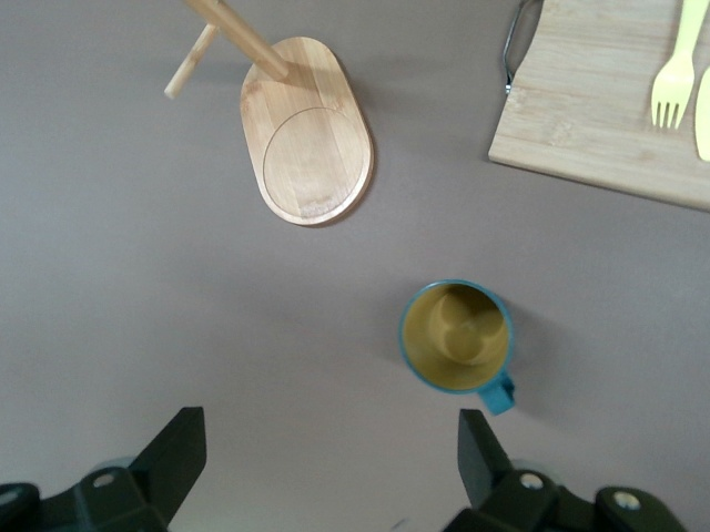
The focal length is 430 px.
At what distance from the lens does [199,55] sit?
0.38 meters

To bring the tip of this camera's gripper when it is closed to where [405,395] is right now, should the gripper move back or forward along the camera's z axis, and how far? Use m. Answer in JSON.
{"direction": "forward", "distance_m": 0.256}

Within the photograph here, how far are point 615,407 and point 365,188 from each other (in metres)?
0.30

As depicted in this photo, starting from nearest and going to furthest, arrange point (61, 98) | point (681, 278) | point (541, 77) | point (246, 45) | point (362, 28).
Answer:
point (681, 278) → point (541, 77) → point (246, 45) → point (362, 28) → point (61, 98)

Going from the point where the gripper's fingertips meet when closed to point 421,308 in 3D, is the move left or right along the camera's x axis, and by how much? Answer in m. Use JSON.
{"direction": "right", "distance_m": 0.063}

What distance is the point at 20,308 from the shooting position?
2.104 feet

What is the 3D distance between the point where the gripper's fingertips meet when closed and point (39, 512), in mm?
91

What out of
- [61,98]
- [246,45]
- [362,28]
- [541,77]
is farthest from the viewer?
[61,98]

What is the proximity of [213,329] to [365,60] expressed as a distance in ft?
1.14

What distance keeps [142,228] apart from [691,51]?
0.60 metres

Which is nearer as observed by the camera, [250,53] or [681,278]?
[681,278]

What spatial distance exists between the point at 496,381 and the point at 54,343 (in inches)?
24.15

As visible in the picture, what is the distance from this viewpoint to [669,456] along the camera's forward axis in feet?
1.11

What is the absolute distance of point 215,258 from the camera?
513mm

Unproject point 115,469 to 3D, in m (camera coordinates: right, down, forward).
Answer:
(-0.063, 0.051, 0.110)

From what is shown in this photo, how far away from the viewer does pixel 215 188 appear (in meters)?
0.52

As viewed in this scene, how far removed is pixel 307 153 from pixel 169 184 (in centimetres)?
20.6

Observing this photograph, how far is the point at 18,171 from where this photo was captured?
2.173 feet

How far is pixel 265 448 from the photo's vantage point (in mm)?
474

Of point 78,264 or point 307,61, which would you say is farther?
point 78,264

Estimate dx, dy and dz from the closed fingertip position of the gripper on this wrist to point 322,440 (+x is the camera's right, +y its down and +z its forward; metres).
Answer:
(-0.028, 0.116, 0.285)

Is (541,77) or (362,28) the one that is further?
(362,28)

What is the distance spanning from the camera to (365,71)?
456 millimetres

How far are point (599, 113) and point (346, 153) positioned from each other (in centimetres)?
23.3

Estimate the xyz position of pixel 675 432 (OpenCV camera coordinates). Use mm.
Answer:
(251, 129, 339)

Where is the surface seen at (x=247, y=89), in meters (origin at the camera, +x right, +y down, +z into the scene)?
(-0.128, -0.211, 0.497)

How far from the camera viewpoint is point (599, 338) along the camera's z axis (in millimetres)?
362
